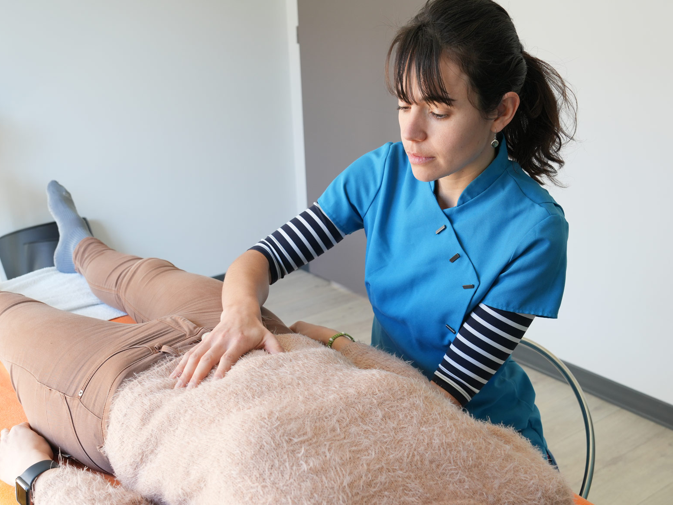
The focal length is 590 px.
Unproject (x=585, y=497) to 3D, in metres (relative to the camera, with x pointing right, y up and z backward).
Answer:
(0.48, -0.47, -1.15)

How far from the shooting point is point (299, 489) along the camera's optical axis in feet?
2.27

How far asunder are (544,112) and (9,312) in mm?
1281

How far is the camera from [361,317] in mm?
2993

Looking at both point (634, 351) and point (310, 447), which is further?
point (634, 351)

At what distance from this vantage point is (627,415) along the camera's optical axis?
221 cm

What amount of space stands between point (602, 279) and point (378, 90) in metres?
1.27

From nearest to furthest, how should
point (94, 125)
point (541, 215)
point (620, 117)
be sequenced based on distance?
1. point (541, 215)
2. point (620, 117)
3. point (94, 125)

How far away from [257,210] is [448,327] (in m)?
2.40

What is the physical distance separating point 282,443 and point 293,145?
2.85 m

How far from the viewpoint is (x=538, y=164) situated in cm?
120

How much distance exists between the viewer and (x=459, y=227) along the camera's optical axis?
1135 millimetres

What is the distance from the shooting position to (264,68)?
3.21 m

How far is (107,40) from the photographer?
2685 millimetres

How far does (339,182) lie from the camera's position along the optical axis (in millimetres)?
1263

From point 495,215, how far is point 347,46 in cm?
200

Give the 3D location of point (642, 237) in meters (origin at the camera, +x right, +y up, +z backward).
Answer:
(1.04, 0.05, -2.04)

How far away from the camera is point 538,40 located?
216cm

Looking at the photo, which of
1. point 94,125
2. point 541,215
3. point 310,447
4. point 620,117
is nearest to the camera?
point 310,447

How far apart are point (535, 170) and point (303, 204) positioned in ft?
8.00

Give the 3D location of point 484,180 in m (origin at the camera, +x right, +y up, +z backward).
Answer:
(0.28, 0.14, -1.11)

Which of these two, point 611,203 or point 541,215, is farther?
point 611,203

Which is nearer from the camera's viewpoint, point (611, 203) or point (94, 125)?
point (611, 203)
